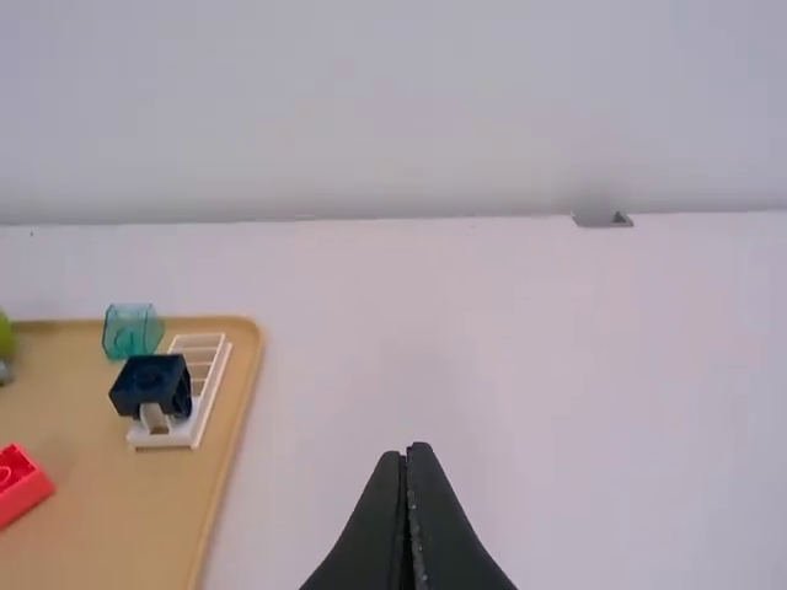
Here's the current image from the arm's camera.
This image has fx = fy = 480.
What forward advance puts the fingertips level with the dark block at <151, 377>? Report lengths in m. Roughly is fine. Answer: The dark block at <151, 377>: 0.17 m.
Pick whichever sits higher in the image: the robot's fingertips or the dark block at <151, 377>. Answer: In the image, the dark block at <151, 377> appears higher than the robot's fingertips.
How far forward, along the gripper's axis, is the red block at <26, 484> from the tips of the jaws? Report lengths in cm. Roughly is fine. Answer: About 12 cm, forward only.
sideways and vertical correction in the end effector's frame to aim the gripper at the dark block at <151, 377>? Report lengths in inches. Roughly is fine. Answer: Go 6 in left and 4 in down.
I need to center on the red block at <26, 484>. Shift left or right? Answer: Hmm, left.
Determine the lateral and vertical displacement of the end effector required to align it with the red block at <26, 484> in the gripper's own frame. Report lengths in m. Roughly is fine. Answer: You'd move 0.21 m left and 0.13 m down.
